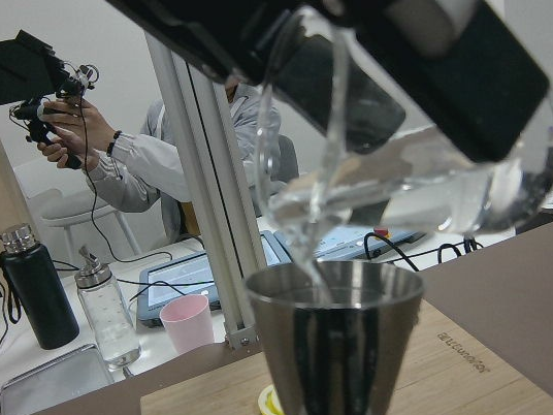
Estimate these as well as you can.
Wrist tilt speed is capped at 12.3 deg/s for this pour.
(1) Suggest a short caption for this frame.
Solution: Gripper pouring clear liquid into a metal cup
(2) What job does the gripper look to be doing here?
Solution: Pouring liquid into a metal cup
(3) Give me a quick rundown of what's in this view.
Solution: Dark gripper fingers hold a clear glass vessel, with clear liquid running into a metal cup by a wooden board. Behind a metal post are a pink cup, a clear bottle with a metal top, a black bottle, a metal tray and some blue-edged devices with cables. A person in a light coat is holding a black device at the back left.
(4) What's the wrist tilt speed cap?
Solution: 12.3 deg/s
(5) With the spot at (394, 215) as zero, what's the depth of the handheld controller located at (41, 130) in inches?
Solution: roughly 35.9 in
